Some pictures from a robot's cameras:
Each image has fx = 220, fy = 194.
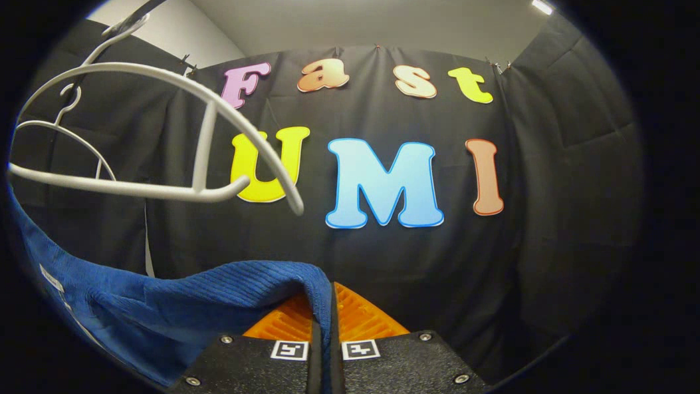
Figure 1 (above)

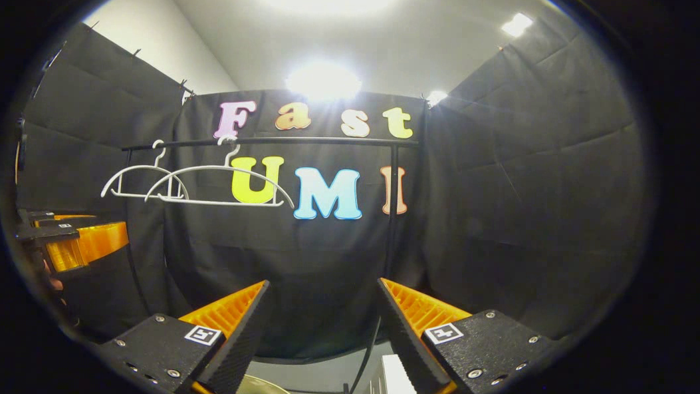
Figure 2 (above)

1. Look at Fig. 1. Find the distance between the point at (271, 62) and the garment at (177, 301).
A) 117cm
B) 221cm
A
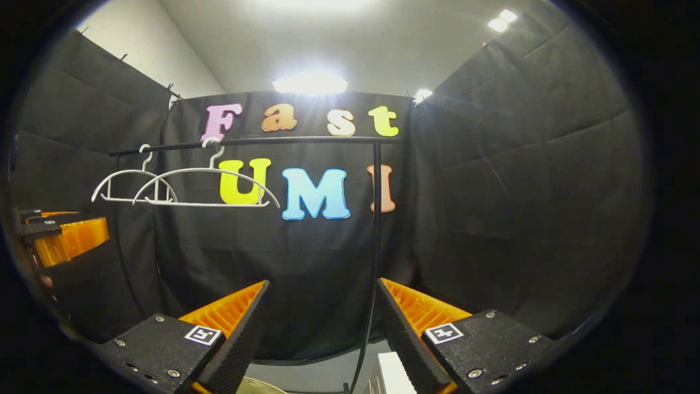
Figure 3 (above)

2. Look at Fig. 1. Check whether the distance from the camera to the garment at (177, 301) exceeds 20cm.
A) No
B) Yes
A
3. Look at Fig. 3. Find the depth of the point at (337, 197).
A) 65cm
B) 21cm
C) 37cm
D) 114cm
D
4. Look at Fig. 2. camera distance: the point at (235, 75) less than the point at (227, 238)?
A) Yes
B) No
B
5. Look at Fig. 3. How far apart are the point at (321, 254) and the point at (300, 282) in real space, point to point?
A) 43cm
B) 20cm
B
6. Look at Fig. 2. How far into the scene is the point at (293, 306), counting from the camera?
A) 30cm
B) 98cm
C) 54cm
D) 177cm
B
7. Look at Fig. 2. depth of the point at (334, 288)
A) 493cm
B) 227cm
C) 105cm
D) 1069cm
C
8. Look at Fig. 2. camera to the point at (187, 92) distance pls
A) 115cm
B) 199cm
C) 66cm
A
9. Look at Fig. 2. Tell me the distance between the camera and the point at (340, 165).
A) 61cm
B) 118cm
B
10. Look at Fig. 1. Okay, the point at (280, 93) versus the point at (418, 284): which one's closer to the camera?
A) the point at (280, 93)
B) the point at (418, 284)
B
